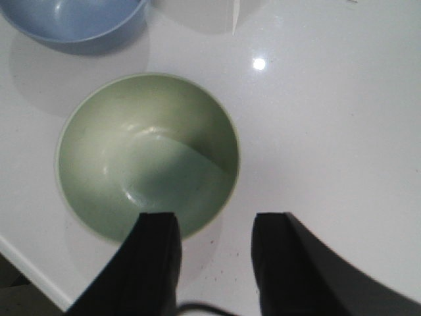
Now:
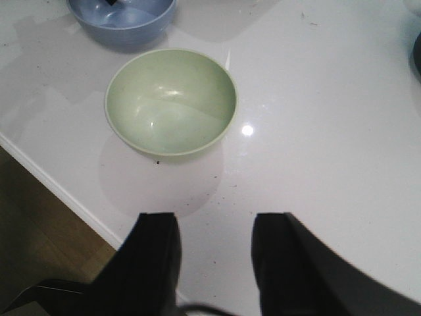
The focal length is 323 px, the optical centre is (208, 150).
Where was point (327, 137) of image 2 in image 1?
[361, 178]
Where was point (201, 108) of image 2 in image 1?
[192, 146]
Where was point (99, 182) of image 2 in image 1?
[61, 252]
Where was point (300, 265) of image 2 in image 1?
on the gripper
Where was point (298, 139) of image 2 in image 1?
[322, 183]
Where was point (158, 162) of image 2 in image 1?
hidden
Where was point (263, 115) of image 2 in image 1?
[276, 147]
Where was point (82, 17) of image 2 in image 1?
[27, 7]
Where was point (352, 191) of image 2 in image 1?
[389, 258]
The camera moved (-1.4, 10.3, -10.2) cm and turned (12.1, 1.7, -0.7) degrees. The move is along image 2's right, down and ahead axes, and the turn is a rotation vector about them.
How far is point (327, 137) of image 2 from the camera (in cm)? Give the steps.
Same point in image 1: (361, 178)
Lens distortion: small
Without the rotation = (361, 178) rotated by (-12.1, -1.7, 0.7) degrees = (355, 250)
Disparity in y = 250 - 137 = 113 px
Pixels from centre = 250 - 150 = 100 px
Depth = (focal length × move down - pixels from centre × move ahead) / disparity = (323 × 10.3 - 100 × (-10.2)) / 113 = (3326.9 - (-1020)) / 113 = 4346.9 / 113 = 38.5 cm
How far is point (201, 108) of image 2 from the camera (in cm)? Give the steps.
Same point in image 1: (192, 146)
Lens distortion: small
Without the rotation = (192, 146) rotated by (-12.1, -1.7, 0.7) degrees = (182, 215)
Disparity in y = 215 - 108 = 107 px
Pixels from centre = 215 - 150 = 65 px
Depth = (focal length × move down - pixels from centre × move ahead) / disparity = (323 × 10.3 - 65 × (-10.2)) / 107 = (3326.9 - (-663)) / 107 = 3989.9 / 107 = 37.3 cm
